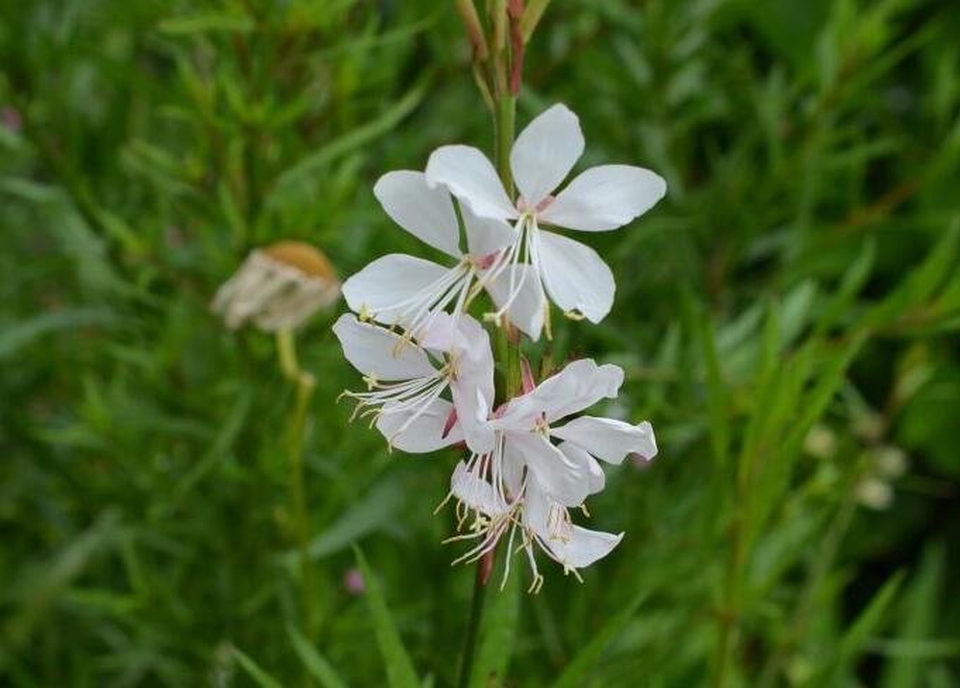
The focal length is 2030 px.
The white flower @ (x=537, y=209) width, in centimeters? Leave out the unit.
3.7
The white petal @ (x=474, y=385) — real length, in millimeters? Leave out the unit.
23
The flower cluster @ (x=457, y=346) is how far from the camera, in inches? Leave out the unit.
13.8
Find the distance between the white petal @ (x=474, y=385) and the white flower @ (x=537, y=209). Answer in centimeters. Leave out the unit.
3.5
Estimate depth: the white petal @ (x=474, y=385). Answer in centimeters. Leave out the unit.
35.3
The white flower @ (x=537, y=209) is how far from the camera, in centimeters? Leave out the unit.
36.4
